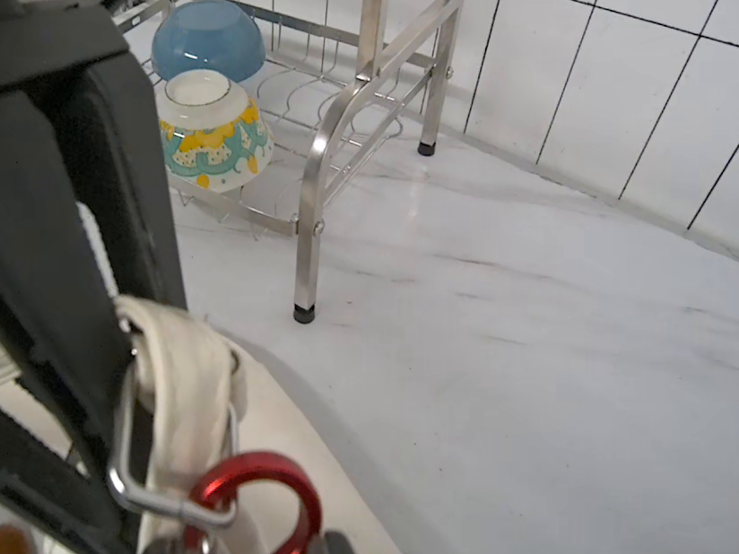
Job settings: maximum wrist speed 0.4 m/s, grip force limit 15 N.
> Which is closer to where the photo was taken from, the red carabiner at 256,466 or pixel 602,84?
The red carabiner at 256,466
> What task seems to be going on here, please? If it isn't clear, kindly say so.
Unclear; possibly handling dishes
> Where along the depth axis is pixel 454,552, counting from the camera?
About 0.367 m
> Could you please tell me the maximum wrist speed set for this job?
0.4 m/s
> From the camera, how far is pixel 398,336?
About 0.457 m
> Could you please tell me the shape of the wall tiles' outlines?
Rectangular
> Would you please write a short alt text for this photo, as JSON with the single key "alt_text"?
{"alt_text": "Two upside-down bowls on a metal rack standing on a white marbled counter, with a black gripper, cream fabric and a red ring in the foreground."}
> closest to cam between pixel 453,339 and pixel 136,464?
Pixel 136,464
